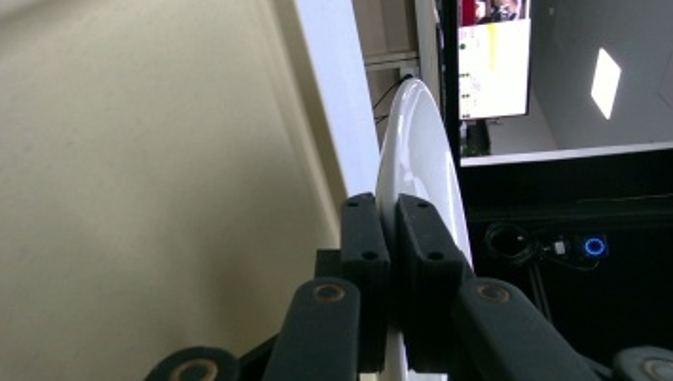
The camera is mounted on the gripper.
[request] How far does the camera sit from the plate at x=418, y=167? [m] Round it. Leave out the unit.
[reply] 0.21
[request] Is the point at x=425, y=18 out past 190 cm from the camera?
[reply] No.
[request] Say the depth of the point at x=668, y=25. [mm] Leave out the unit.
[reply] 2796
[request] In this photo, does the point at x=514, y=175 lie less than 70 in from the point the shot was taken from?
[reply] Yes.
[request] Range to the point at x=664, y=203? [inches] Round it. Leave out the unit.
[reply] 50
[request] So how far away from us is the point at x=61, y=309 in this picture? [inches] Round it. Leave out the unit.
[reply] 3
